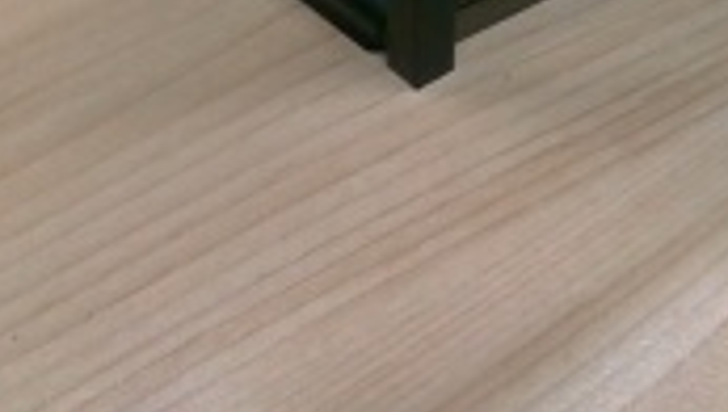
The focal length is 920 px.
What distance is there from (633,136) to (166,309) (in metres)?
0.127

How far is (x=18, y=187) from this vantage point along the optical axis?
0.240 metres

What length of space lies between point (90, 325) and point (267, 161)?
6.6 centimetres

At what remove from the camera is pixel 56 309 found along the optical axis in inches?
8.28

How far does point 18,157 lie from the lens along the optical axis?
0.815ft

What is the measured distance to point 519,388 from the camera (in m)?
0.191

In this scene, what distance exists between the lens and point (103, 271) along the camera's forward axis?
0.218 m

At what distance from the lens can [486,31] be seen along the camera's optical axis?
279 millimetres

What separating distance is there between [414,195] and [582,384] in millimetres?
66

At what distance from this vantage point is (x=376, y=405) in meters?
0.189

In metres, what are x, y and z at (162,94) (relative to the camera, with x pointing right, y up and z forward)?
(-0.059, 0.032, 0.265)

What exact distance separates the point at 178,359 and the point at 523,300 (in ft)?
0.257

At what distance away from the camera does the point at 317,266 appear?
0.217 metres

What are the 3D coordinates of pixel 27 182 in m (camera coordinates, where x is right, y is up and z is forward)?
(-0.090, 0.006, 0.241)

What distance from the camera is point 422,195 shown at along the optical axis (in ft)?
0.761

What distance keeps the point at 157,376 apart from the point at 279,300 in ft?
0.108

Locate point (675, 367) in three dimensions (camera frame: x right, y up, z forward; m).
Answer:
(0.065, -0.034, 0.193)

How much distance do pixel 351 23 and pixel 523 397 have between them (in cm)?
13.0
